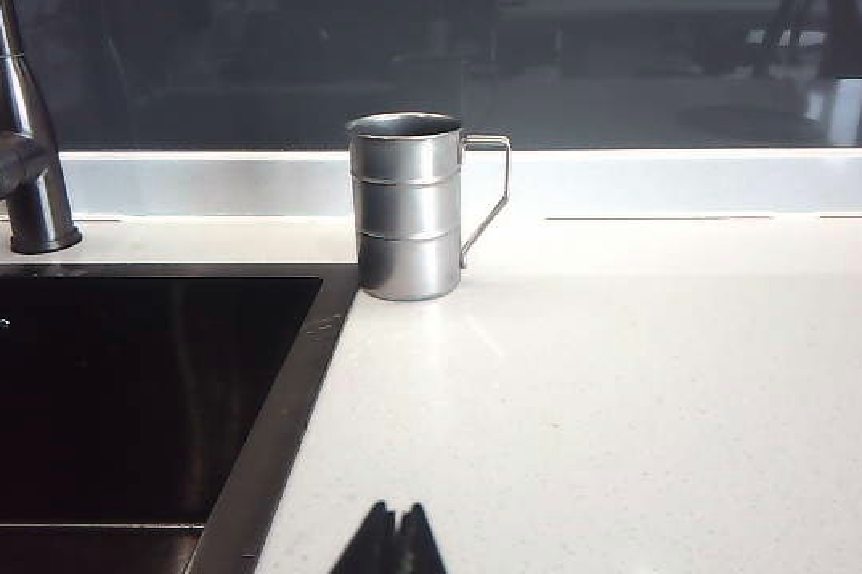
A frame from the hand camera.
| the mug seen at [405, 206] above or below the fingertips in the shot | Above. |
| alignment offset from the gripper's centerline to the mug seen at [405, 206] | Left 1.4 in; down 4.9 in. |
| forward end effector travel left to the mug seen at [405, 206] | 12.8 in. |
